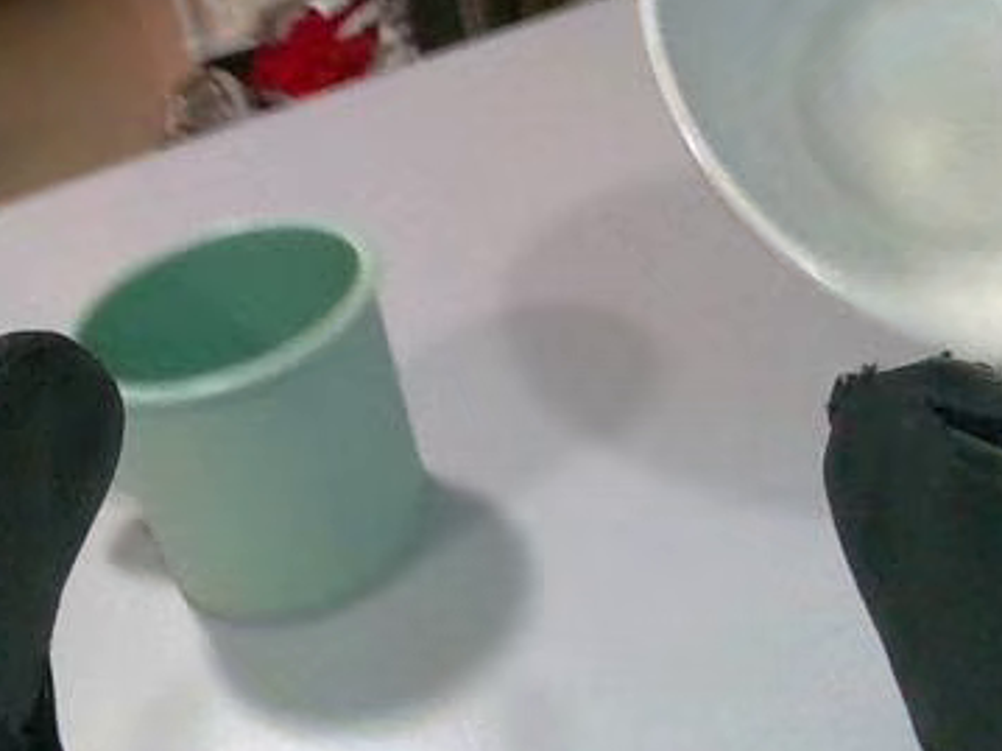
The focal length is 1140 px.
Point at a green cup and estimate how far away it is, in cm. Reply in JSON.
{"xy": [255, 409], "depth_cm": 25.9}
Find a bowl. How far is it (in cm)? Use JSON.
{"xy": [978, 15], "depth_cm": 27.6}
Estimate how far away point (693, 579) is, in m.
0.277
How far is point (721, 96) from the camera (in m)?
0.248
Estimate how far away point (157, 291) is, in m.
0.323
